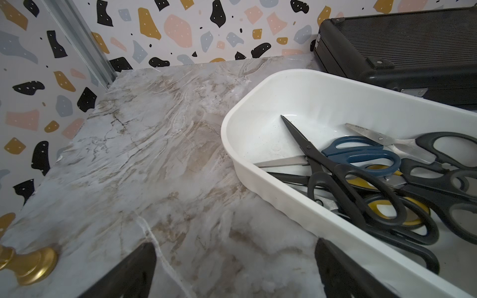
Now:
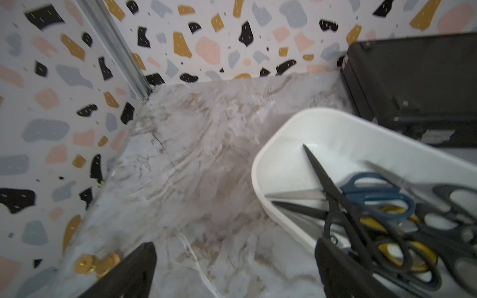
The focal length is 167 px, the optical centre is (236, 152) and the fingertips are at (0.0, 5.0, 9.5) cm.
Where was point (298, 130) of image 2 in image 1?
[273, 96]
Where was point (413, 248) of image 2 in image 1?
[404, 202]
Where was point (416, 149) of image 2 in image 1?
[396, 99]
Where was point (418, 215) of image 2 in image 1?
[404, 170]
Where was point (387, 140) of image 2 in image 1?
[366, 94]
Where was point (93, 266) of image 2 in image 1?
[6, 261]
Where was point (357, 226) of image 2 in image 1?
[343, 183]
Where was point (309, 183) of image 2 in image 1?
[289, 152]
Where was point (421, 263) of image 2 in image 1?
[414, 217]
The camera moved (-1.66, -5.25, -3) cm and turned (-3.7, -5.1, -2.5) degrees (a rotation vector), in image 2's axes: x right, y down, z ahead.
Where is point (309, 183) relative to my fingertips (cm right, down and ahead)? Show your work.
Match in image 1: (289, 152)
Lens distortion: small
With the camera's turn undone = (289, 152) rotated by (3.7, 5.1, 2.5) degrees = (306, 144)
Shift in y = 144 - 183 = -39 px
Pixels from centre = 144 - 152 = -8 px
Depth = (focal length × move down - pixels from centre × move ahead) / shift = (167 × (-5.25) - (-8) × (-3)) / (-39) = (-876.75 - 24) / (-39) = -900.75 / (-39) = 23.1 cm
Right of the camera ≈ 10.1 cm
Down from the camera ≈ 4.0 cm
From the fingertips = (right, down, depth) - fingertips = (10.1, 4.0, 23.1) - (0.0, 5.0, 9.5) = (10.1, -1.0, 13.6) cm
Would the fingertips close on that exact spot? no
